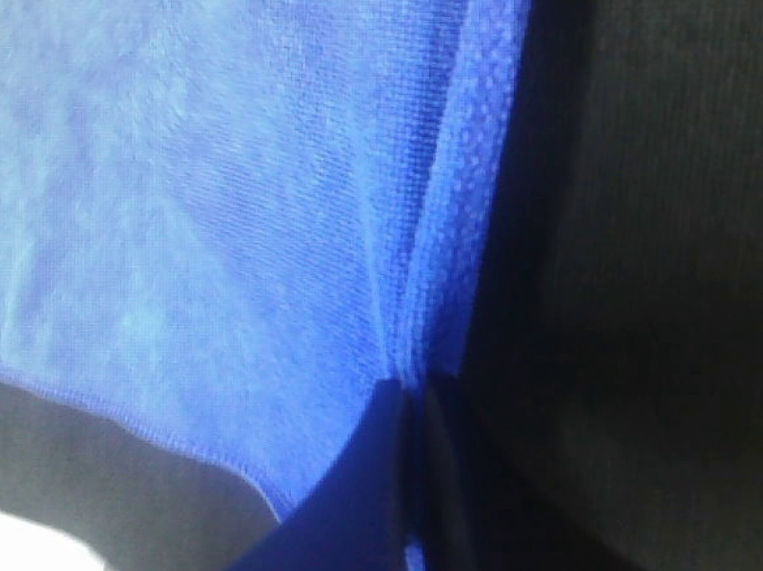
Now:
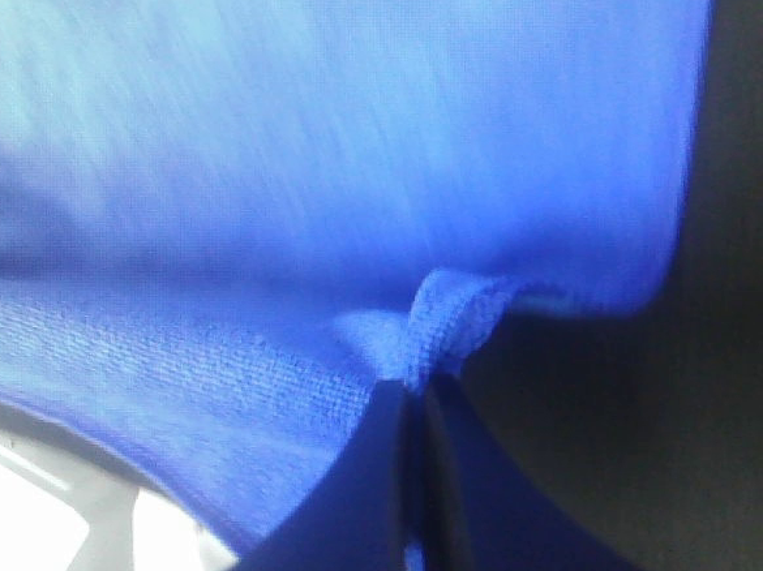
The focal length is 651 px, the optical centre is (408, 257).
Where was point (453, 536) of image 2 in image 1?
on the gripper
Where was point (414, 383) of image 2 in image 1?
on the gripper
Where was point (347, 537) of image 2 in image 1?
on the gripper
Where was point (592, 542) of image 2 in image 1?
on the gripper
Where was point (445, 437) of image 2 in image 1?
on the gripper
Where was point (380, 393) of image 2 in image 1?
on the gripper
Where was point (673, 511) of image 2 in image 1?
out of view
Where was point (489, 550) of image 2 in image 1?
on the gripper
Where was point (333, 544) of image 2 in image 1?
on the gripper
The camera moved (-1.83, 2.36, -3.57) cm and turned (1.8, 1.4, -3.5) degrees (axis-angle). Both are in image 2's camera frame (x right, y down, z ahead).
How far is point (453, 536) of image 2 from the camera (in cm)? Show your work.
Same point in image 1: it moves with the camera, so can't triangulate
Depth: about 7.2 cm
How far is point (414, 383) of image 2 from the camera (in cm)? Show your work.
Same point in image 1: it moves with the camera, so can't triangulate
Depth: about 11.2 cm
